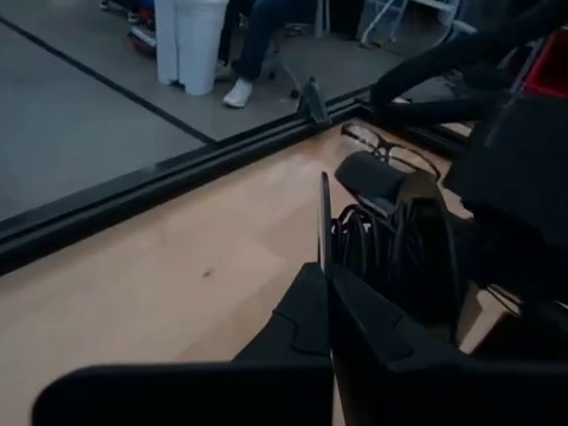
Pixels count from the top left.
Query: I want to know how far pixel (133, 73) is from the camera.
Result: 2653 millimeters or so.
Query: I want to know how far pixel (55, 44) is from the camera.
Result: 2787 millimeters or so.
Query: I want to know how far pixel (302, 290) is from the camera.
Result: 86 millimeters or so.
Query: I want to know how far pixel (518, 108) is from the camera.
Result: 108 millimeters or so.
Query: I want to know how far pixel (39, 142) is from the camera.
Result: 1786 millimeters or so.
